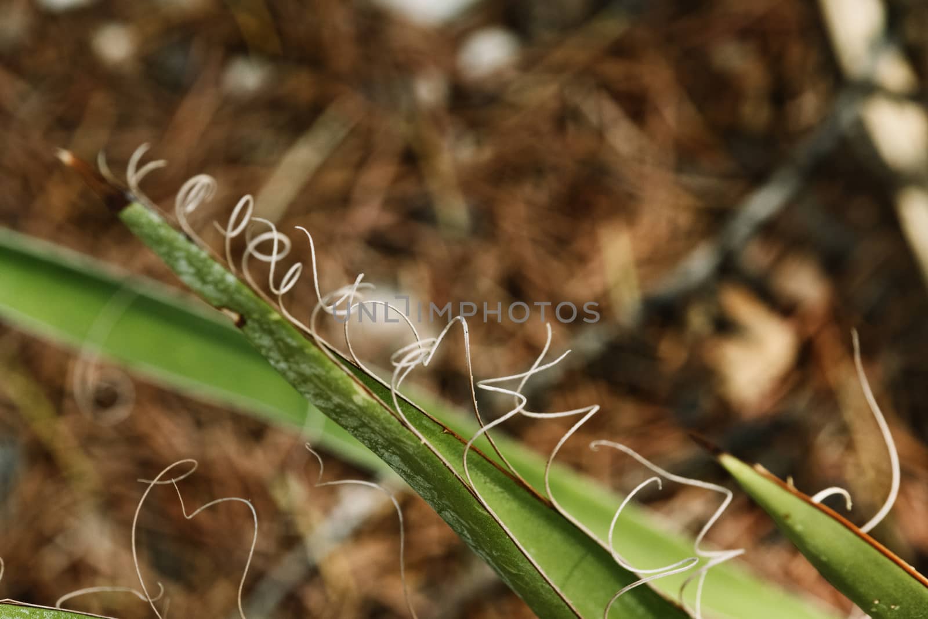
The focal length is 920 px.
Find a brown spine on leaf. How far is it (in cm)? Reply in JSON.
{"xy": [97, 182], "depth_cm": 17.6}
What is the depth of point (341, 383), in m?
0.170
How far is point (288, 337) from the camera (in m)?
0.170
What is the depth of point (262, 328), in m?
0.171
